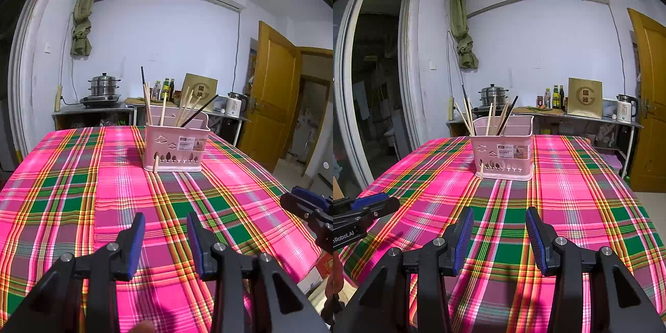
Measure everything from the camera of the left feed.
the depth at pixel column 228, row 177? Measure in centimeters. I'd say 38.3 centimeters.
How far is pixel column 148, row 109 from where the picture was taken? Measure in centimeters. Approximately 32.2 centimeters.
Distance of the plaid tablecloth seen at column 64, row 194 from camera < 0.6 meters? Yes.
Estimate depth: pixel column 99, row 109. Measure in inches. The camera is 44.0 inches from pixel column 99, row 109.
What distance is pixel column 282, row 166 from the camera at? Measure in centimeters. I'd say 243.4 centimeters.
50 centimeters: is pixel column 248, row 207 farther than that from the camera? No.
